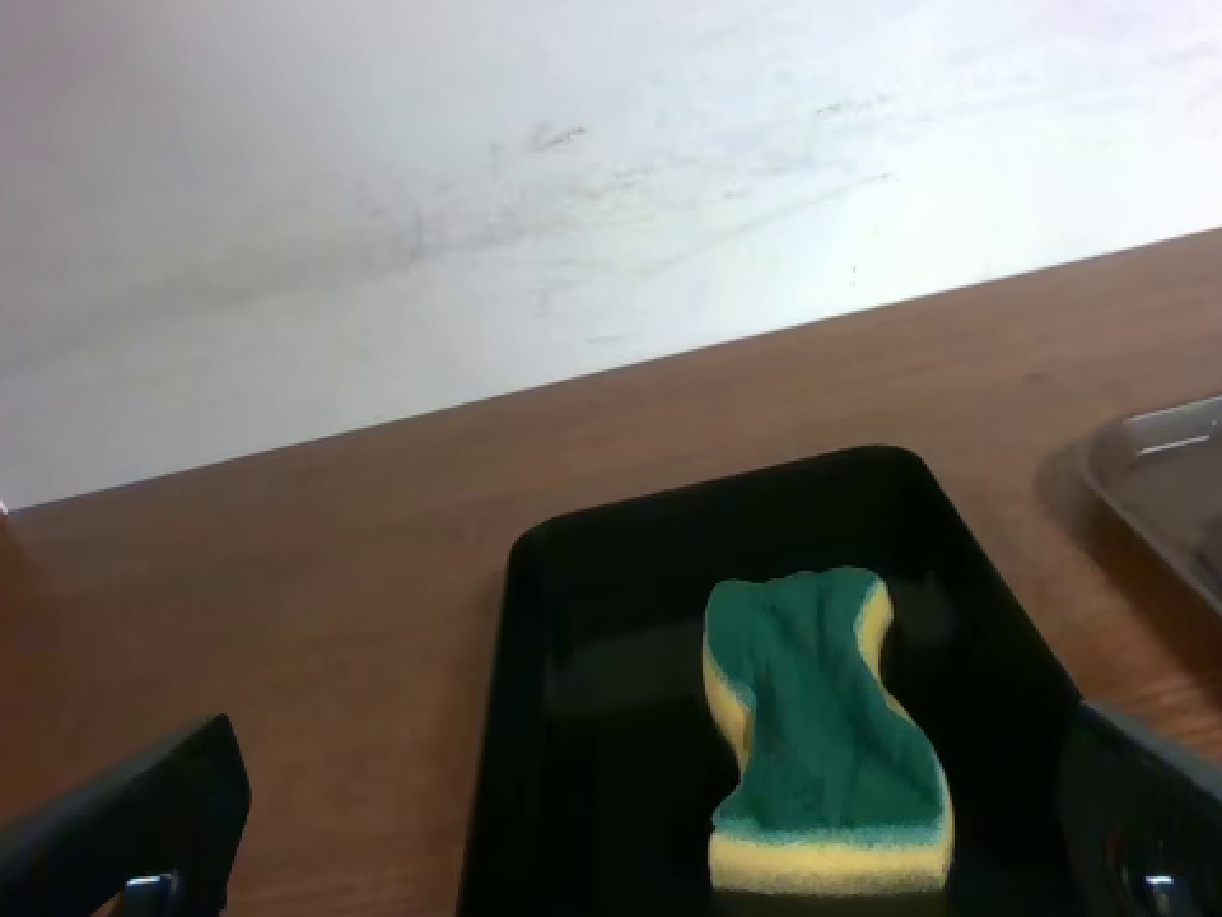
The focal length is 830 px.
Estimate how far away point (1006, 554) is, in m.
0.36
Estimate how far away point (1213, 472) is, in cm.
37.1
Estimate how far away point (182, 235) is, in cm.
56.9
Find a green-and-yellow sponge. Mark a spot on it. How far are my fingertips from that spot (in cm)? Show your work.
Where the fingertips would meet: at (648, 754), depth: about 9.5 cm
Green-and-yellow sponge: at (833, 824), depth: about 23.0 cm
Ahead = object depth - fingertip depth = 23.0 - 9.5 = 13.5 cm
Right of the fingertips: about 5.0 cm
Down from the fingertips: about 6.7 cm
Distance = sqrt(ahead^2 + right^2 + down^2) = sqrt(13.5^2 + 5.0^2 + 6.7^2) = 15.9 cm
